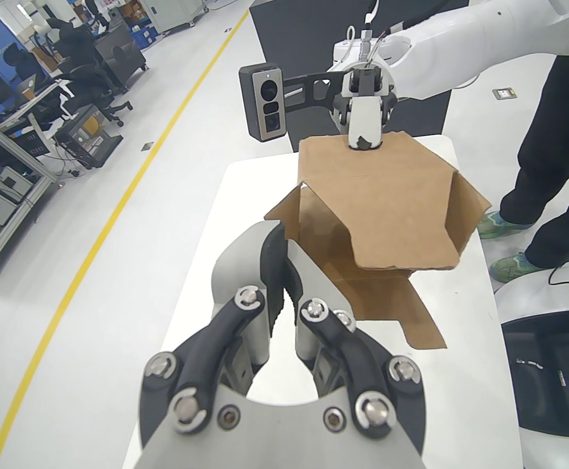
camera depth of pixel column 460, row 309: 39 cm
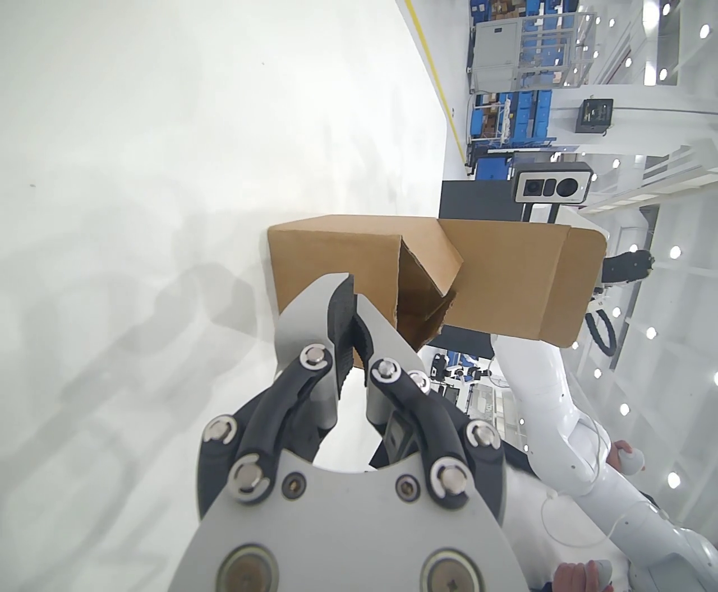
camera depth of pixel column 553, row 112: 586 cm
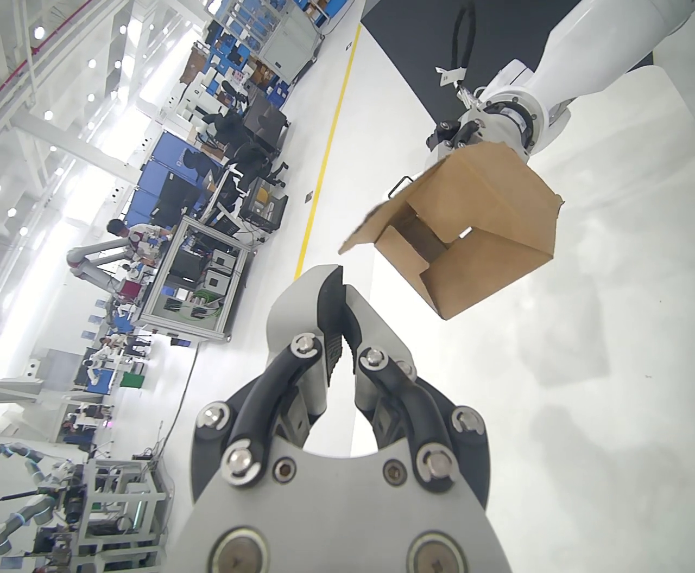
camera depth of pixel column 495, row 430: 38 cm
